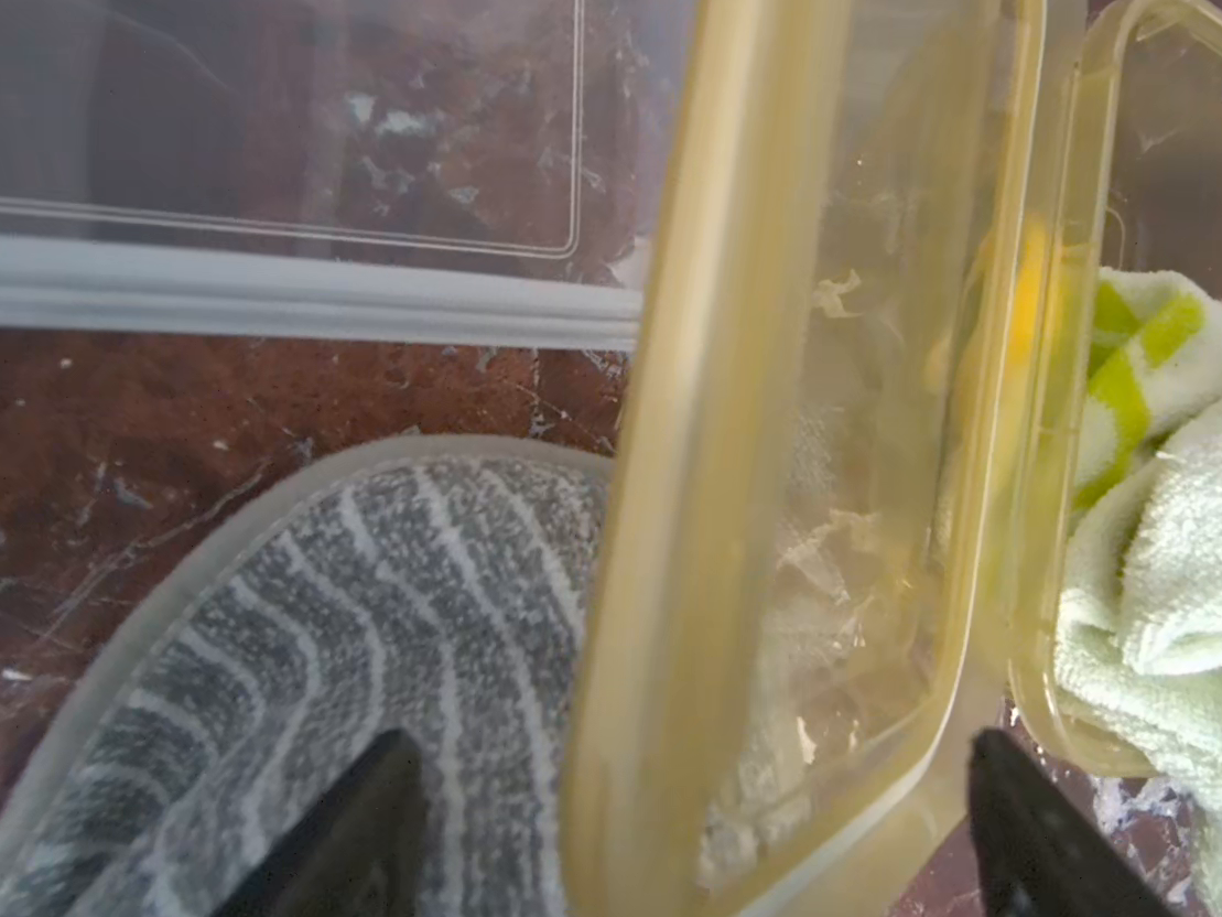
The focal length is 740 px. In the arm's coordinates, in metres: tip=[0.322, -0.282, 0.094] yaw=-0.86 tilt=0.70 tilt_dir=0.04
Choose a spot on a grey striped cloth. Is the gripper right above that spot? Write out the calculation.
Grey striped cloth: pixel (378, 605)
Going straight down, the gripper lands at: (534, 610)
Error right in the picture ≈ -0.035 m
Error up in the picture ≈ 0.010 m
Picture right, in the arm's axes = (cos(yaw), sin(yaw)) = (cos(-0.86), sin(-0.86)) = (0.652, -0.758)
Picture up, in the arm's axes = (-sin(yaw), cos(yaw)) = (0.758, 0.652)
Move = error right · picture right + error up · picture up = -0.035 · (0.652, -0.758) + 0.010 · (0.758, 0.652) = (-0.015, 0.033) m
Goal = tip + move = (0.322, -0.282) + (-0.015, 0.033) = (0.307, -0.249) m
Length of the move = √((-0.015)² + 0.033²) = 0.036 m
Lined up (within 0.02 m)? 0.036 ≥ 0.02, so no
